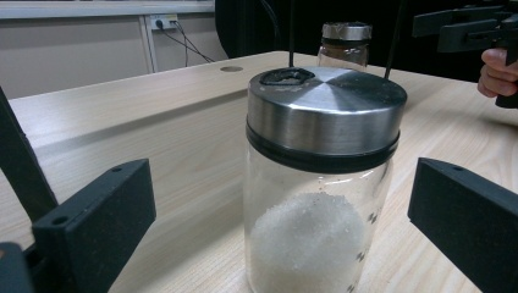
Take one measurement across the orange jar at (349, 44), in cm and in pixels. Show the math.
Actual size ≈ 5.5 cm
Endpoints: (322, 41), (368, 47)
Apparent size = √((368 - 322)² + (47 - 41)²) = 46 px
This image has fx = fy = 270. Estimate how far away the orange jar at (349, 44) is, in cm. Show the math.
Distance from the camera = focal length · actual size / apparent size = 270 · 5.5 / 46 = 32.3 cm
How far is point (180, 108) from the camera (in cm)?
39.1
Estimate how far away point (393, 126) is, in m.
0.084
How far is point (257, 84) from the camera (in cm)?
9.7
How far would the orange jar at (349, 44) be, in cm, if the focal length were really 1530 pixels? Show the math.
Distance from the camera = focal length · actual size / apparent size = 1530 · 5.5 / 46 = 182.9 cm
